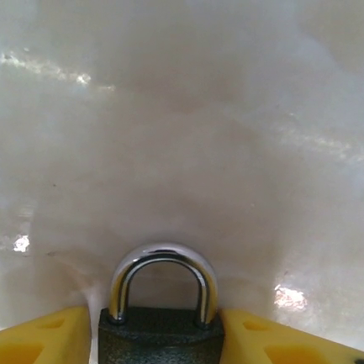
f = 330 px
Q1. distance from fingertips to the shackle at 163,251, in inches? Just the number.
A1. 1.1

